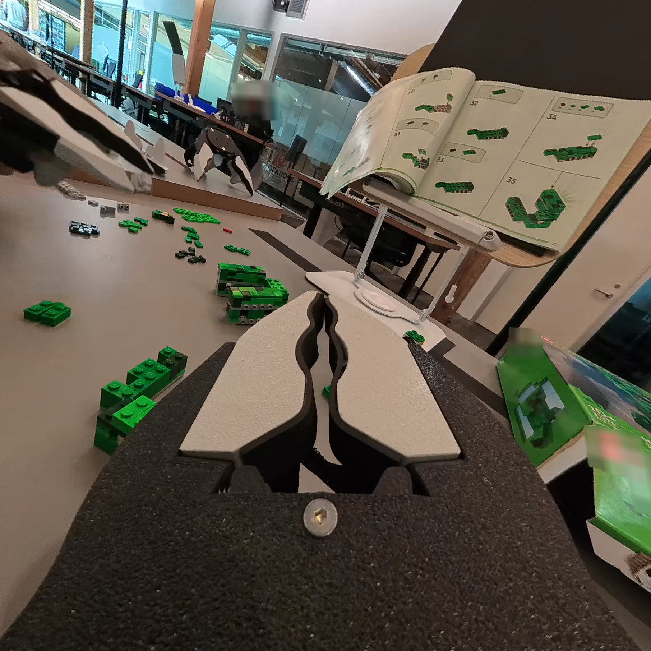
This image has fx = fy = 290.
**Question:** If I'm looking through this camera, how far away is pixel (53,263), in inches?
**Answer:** 9.6

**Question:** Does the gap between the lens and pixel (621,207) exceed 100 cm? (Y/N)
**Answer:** Y.

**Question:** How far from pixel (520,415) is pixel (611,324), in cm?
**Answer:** 366.1

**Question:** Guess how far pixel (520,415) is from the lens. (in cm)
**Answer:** 31.4

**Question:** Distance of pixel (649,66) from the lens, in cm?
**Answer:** 30.4

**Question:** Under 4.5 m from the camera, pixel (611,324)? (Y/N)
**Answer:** Y.

